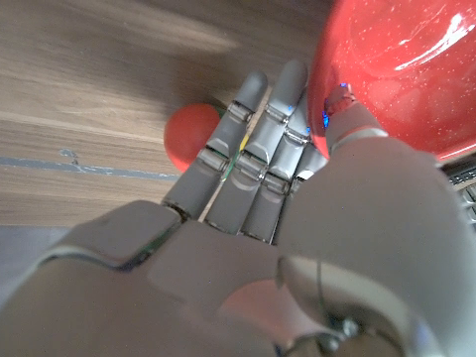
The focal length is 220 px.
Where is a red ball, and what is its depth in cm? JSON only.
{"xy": [191, 124], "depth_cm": 15.1}
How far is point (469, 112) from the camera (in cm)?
13.6
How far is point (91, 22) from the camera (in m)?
0.12
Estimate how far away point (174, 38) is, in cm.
13.3
